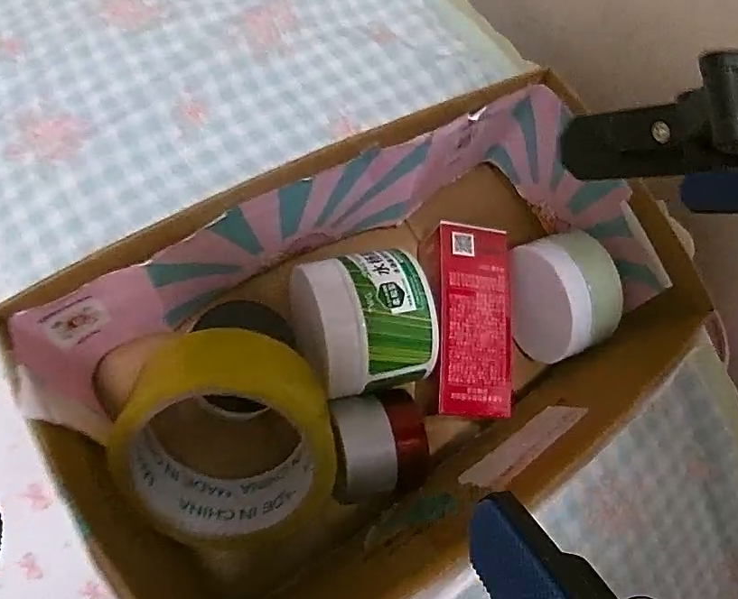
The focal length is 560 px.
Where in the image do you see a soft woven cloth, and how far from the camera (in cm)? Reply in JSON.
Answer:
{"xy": [55, 53], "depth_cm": 31.3}

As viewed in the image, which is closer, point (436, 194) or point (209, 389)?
point (209, 389)

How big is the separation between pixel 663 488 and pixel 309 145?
33.0cm

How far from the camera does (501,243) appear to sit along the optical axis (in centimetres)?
30.2

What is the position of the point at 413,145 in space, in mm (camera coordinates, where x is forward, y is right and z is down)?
(259, 23, -73)

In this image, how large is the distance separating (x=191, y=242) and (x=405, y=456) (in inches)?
5.25

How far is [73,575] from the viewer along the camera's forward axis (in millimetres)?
229

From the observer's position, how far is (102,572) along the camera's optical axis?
158 mm

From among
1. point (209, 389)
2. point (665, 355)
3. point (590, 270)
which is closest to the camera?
point (209, 389)

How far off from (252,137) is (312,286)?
13.6cm

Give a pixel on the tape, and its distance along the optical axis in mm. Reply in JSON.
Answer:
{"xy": [224, 437], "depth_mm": 269}

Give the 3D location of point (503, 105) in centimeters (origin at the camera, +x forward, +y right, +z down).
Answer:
(29.1, 7.8, -10.6)

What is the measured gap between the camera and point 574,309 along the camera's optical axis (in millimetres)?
277

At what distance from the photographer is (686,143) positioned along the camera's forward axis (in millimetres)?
115

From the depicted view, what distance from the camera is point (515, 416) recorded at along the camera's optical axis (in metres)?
0.291

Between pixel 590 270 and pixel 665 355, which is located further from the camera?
pixel 590 270

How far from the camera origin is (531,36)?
2.001ft

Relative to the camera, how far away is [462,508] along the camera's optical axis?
22.3 centimetres

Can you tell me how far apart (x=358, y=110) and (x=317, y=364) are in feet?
0.625
